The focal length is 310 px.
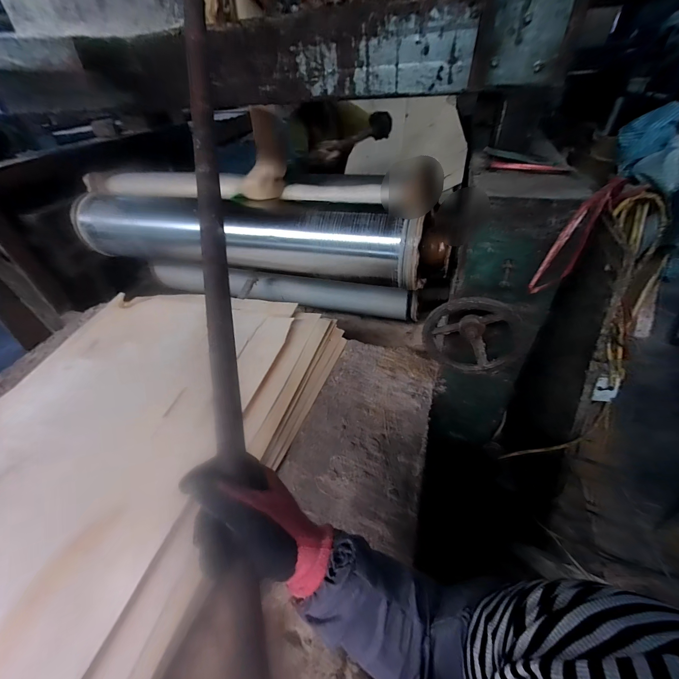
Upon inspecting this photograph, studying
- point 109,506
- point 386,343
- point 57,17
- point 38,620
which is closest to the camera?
point 38,620

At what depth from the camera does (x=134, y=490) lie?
21.14 inches

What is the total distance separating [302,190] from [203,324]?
467 millimetres

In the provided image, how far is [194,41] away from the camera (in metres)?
0.386

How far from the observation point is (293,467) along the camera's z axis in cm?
61.6

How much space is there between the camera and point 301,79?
21.94 inches

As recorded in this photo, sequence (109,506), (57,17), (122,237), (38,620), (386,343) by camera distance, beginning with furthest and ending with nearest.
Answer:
(386,343)
(122,237)
(57,17)
(109,506)
(38,620)

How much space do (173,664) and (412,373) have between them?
648 mm

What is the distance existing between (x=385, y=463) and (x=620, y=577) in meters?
1.184

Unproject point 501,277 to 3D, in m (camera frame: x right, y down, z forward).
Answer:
(0.269, -0.102, 0.513)

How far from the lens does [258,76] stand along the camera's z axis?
22.76 inches

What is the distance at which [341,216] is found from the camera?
77.9cm

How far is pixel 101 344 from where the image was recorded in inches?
33.61

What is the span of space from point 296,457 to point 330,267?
48.2 cm

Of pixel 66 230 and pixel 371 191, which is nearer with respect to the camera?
pixel 371 191

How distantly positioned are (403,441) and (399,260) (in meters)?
0.414

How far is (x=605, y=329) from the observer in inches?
18.94

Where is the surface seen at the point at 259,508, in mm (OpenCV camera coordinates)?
(-65, 136, 250)

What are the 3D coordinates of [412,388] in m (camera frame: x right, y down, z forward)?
(0.176, 0.120, 0.750)

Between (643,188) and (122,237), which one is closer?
(643,188)

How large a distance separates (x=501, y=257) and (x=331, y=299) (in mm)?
731

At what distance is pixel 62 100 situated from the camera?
2.431 feet

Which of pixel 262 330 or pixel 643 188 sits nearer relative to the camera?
pixel 643 188
